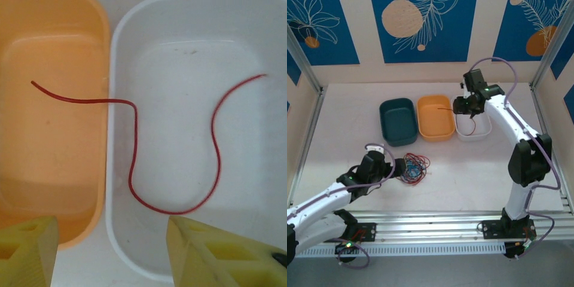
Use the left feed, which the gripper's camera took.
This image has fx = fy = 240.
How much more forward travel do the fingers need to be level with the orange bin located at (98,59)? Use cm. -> The fingertips would draw level with the orange bin located at (98,59) after a forward move of 21.7 cm.
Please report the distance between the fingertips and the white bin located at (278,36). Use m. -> The straight-line distance between the gripper tips and the white bin located at (278,36) is 0.233 m.
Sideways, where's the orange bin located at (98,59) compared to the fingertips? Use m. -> Compared with the fingertips, the orange bin located at (98,59) sits off to the side by 0.016 m left.
